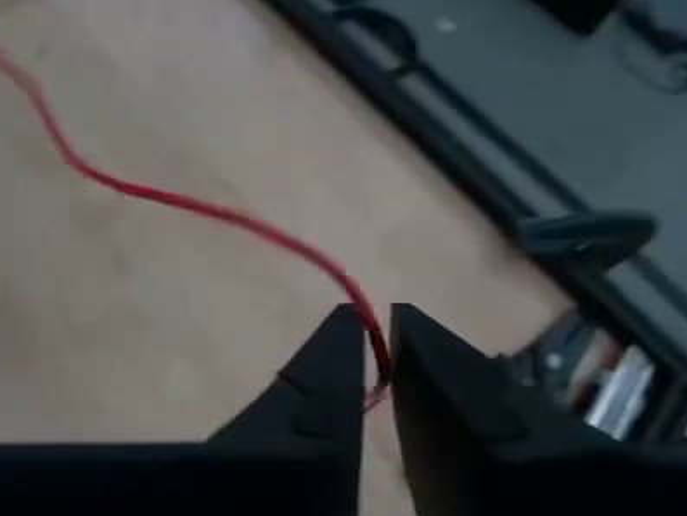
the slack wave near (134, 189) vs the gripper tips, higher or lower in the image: Higher.
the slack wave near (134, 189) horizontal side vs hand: Left.
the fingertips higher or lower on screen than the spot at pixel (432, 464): Higher.
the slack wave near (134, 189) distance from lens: 12.7 in.
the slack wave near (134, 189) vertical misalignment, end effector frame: Down 1.4 in.
